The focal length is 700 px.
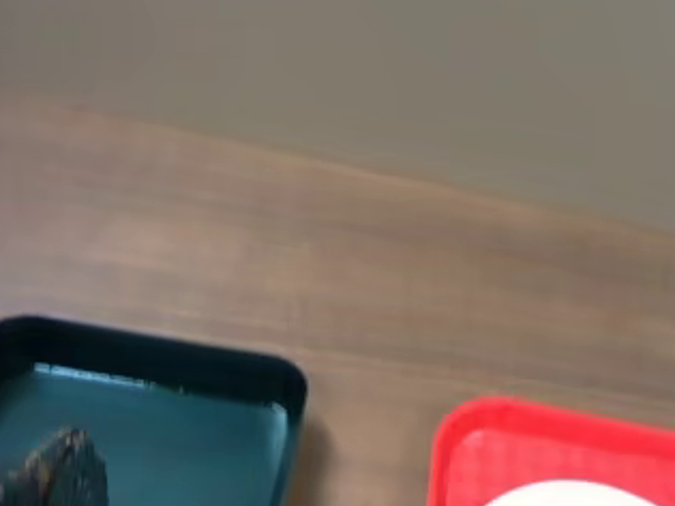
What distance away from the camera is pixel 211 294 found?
0.52m

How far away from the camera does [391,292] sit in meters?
0.54

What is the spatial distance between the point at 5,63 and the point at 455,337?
1.542 ft

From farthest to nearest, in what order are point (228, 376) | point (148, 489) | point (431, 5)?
1. point (431, 5)
2. point (228, 376)
3. point (148, 489)

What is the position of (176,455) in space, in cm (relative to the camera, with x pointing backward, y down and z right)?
(-41.3, 11.2, -8.7)

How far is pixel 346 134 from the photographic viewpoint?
25.54 inches

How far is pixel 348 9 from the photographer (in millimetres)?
576

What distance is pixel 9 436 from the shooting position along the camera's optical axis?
412 millimetres

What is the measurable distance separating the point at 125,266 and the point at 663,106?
461 millimetres

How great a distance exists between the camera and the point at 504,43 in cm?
56.9

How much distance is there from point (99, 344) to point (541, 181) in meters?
0.41

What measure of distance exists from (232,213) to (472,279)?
0.20m

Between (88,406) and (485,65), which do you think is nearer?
(88,406)

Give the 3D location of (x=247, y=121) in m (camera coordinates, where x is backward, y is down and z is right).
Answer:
(-0.659, -0.122, -0.080)

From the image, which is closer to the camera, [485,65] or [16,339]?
[16,339]

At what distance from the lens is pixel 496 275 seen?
57.1 cm

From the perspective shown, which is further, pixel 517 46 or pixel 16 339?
pixel 517 46

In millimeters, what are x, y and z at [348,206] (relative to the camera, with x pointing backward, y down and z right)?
(-619, -41, 12)

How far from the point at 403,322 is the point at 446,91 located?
0.22m

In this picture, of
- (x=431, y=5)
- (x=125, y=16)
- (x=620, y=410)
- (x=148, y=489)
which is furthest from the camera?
(x=125, y=16)

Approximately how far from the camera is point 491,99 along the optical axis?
1.977ft

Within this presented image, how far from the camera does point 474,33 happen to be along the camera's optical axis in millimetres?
568

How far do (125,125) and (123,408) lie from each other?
32.5 centimetres
